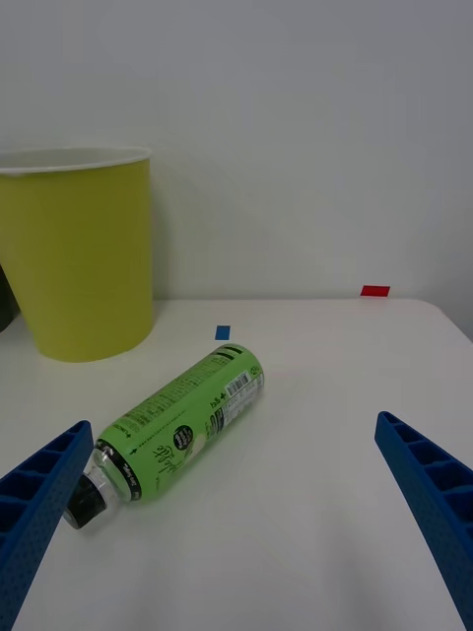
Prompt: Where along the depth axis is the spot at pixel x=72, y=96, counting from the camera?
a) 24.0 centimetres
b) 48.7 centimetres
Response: b

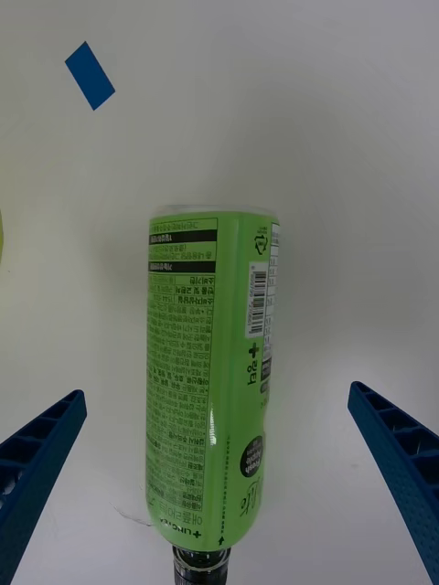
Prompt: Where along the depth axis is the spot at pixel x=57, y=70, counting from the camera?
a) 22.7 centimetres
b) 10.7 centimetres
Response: a

